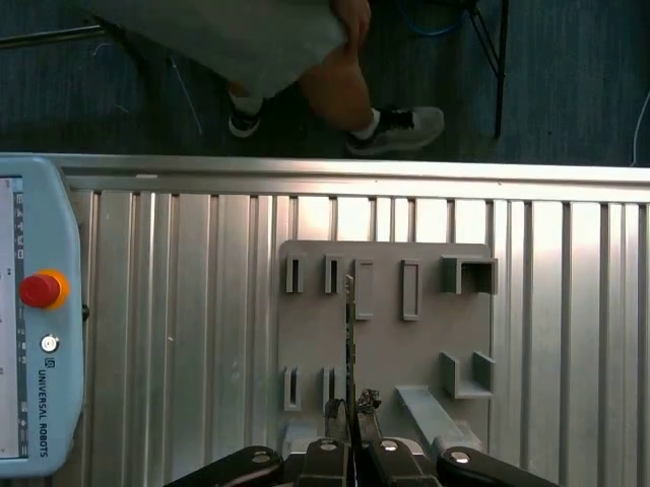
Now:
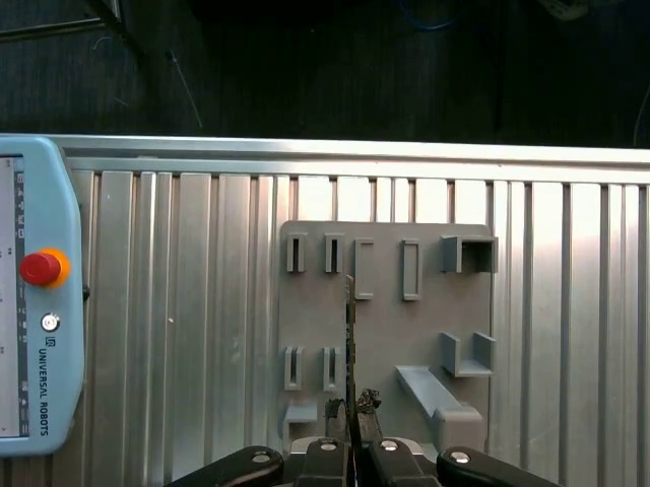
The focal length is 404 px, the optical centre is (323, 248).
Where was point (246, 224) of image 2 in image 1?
[245, 244]
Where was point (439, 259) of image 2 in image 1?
[438, 279]
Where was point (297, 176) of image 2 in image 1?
[296, 195]
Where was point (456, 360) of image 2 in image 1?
[456, 381]
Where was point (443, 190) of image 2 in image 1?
[443, 209]
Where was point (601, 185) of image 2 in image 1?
[601, 203]
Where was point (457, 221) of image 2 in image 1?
[457, 241]
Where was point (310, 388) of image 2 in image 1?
[309, 408]
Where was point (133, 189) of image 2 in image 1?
[133, 208]
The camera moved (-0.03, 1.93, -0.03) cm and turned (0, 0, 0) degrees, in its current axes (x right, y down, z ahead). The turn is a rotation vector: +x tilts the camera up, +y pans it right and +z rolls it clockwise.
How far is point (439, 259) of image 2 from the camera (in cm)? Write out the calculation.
In image 1: (438, 279)
Lens distortion: small
Without the rotation = (438, 279) rotated by (0, 0, 0) degrees = (438, 279)
Disparity in y = 279 - 259 = 20 px
Pixels from centre = 279 - 248 = 31 px
Depth = (focal length * move down - pixels from centre * move ahead) / disparity = (404 * 1.93 - 31 * (-0.03)) / 20 = (779.72 - (-0.93)) / 20 = 780.65 / 20 = 39.0 cm
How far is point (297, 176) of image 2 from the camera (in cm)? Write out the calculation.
In image 1: (296, 195)
Lens distortion: small
Without the rotation = (296, 195) rotated by (0, 0, 0) degrees = (296, 195)
Disparity in y = 195 - 176 = 19 px
Pixels from centre = 195 - 248 = -53 px
Depth = (focal length * move down - pixels from centre * move ahead) / disparity = (404 * 1.93 - (-53) * (-0.03)) / 19 = (779.72 - 1.59) / 19 = 778.13 / 19 = 41.0 cm
